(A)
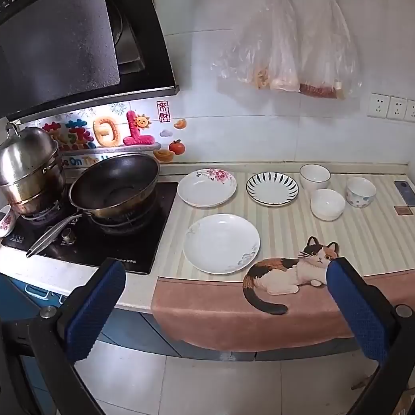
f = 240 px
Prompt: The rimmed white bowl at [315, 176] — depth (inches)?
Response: 32.6 in

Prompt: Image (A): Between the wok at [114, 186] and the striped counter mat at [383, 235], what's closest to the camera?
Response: the striped counter mat

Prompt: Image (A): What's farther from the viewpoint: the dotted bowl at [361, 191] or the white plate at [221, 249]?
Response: the dotted bowl

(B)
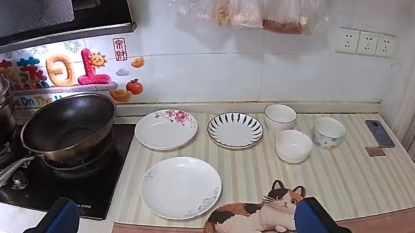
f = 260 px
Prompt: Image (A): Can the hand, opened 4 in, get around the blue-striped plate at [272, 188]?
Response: no

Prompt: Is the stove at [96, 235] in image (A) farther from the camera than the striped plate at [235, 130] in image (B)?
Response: no

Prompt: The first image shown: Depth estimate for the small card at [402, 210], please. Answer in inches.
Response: 26.9 in

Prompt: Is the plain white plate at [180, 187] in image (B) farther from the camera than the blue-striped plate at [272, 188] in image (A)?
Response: no

